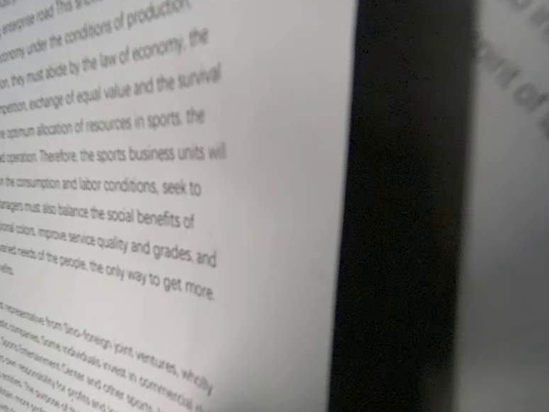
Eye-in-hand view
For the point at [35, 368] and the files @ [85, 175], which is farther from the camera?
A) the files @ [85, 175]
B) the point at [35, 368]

B) the point at [35, 368]

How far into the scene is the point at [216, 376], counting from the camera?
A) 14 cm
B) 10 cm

B) 10 cm

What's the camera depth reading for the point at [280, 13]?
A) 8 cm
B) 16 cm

A) 8 cm

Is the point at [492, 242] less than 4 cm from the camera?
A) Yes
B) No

B) No

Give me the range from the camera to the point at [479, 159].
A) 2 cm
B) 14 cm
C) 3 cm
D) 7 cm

D) 7 cm

